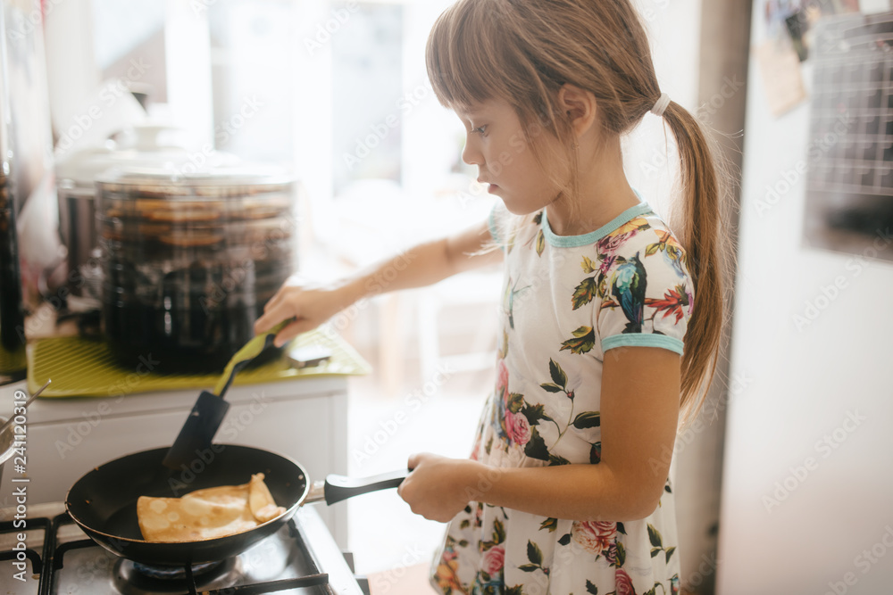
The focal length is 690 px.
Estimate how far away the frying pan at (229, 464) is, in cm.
79.3
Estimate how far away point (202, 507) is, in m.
0.76
